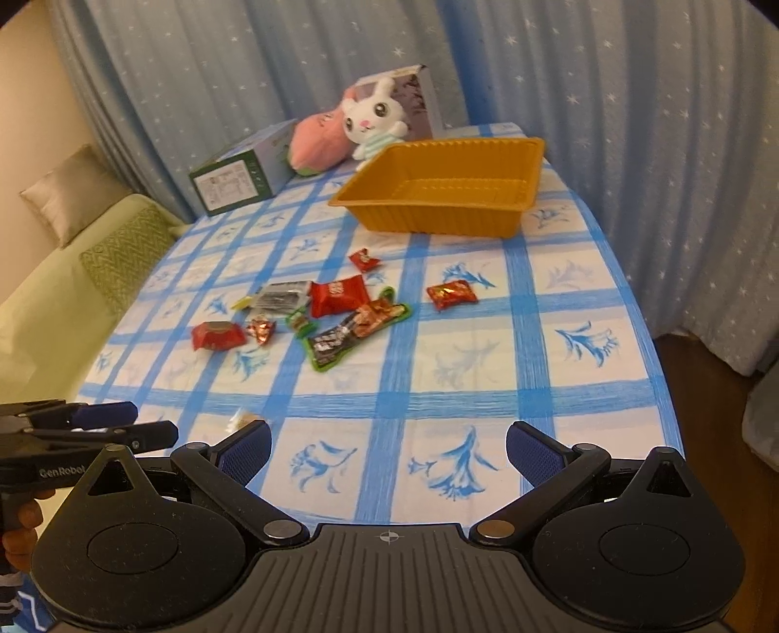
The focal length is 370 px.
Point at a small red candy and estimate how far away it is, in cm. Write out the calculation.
Location: (344, 295)
Edges: (311, 301), (366, 291)
Apparent size = √((366 - 311)² + (301 - 291)²) = 56 px
Physical size ≈ 6.3 cm
Distance from the camera = focal length × physical size / apparent size = 370 × 6.3 / 56 = 41.6 cm
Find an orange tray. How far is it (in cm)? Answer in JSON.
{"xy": [458, 185], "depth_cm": 54.2}
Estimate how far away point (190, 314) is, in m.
0.51
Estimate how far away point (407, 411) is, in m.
0.30
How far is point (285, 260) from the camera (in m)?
0.53
